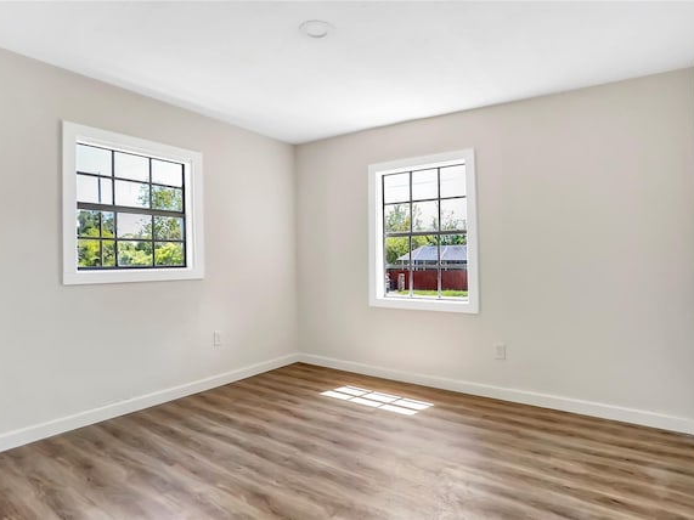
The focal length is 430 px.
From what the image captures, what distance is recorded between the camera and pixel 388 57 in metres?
2.90

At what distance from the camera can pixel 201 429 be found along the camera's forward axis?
316 centimetres

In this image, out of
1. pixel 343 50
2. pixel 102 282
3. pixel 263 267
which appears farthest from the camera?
pixel 263 267

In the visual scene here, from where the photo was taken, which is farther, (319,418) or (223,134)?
(223,134)

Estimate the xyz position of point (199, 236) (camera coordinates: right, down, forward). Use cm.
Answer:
(-138, -22, 406)

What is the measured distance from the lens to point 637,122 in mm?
3133

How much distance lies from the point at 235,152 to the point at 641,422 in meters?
4.24

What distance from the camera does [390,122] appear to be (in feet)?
14.1

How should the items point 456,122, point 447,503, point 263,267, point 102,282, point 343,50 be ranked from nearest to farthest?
point 447,503
point 343,50
point 102,282
point 456,122
point 263,267

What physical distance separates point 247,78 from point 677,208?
328 cm

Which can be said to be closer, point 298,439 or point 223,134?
point 298,439

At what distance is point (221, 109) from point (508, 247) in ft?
9.41

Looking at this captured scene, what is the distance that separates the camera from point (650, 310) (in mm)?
3089

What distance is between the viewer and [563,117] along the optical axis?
3427 mm

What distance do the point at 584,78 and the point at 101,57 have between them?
3452mm

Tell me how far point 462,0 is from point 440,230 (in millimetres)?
2249

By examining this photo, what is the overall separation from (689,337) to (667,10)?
6.96ft

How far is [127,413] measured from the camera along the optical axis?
3.47 meters

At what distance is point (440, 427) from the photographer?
3.13 meters

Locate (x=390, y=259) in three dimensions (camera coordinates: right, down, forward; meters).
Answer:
(0.47, -0.01, 4.59)

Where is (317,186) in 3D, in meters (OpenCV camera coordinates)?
(-0.34, -0.85, 4.97)

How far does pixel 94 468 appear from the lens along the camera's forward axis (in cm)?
259

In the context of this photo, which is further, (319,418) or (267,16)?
(319,418)
